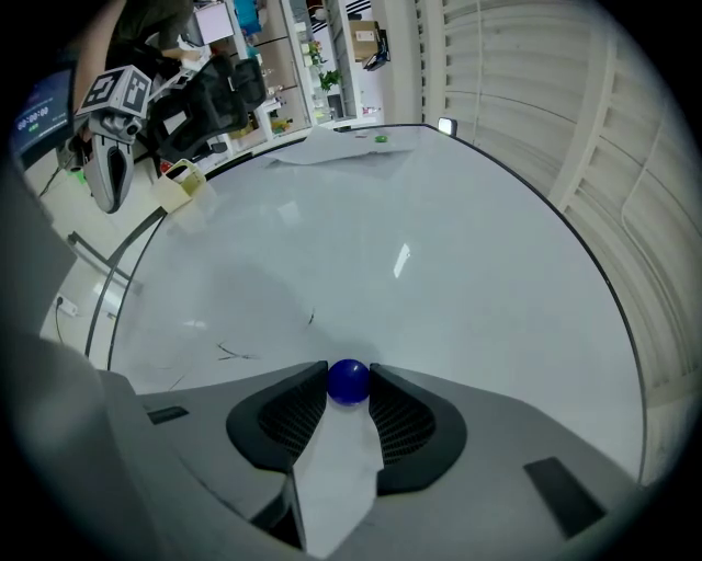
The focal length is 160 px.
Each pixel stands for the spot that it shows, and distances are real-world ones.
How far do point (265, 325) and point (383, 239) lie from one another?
14.7 centimetres

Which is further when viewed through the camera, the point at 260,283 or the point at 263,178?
the point at 263,178

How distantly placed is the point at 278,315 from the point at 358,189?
7.92 inches

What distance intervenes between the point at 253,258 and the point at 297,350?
0.126 m

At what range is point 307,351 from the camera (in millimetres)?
127

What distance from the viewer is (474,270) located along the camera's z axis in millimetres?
143

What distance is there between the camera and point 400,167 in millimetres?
251

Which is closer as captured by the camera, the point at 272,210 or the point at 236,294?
the point at 236,294

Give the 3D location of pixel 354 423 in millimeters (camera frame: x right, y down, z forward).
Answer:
(3, 106, 97)

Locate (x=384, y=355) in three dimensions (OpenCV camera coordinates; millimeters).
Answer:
(26, 60, 119)

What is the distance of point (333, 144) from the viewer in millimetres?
330

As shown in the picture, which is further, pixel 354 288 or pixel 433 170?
pixel 433 170

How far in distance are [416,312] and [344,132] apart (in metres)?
0.542

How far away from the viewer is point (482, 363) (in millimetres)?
103

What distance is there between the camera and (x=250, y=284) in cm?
16.6

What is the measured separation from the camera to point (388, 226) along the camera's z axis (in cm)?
18.2

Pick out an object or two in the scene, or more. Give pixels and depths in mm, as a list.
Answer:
- blue magnet (349, 381): 94 mm

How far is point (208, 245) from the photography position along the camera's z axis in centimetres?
21.4
